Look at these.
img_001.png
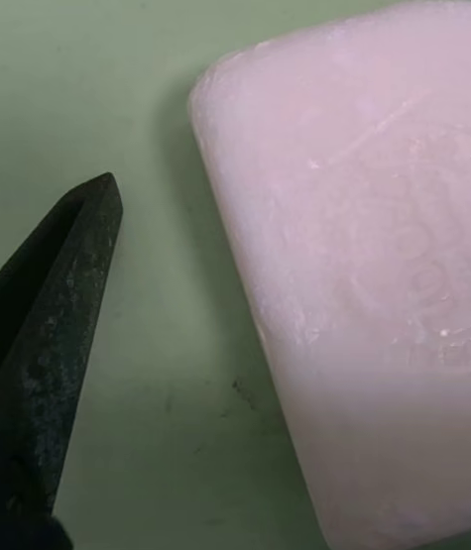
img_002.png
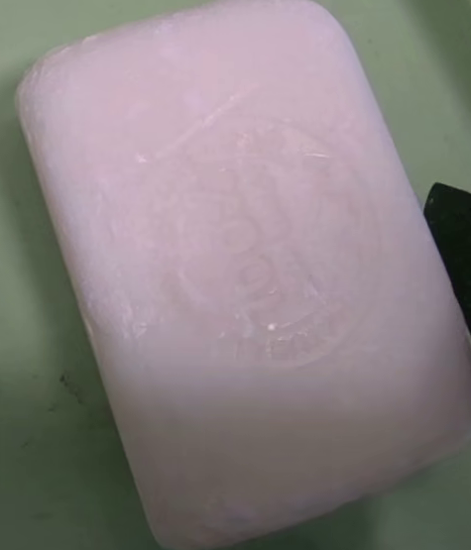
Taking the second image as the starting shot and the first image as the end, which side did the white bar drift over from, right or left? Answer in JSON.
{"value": "left"}
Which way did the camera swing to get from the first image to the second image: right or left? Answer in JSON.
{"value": "right"}
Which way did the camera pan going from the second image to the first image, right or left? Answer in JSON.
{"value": "left"}
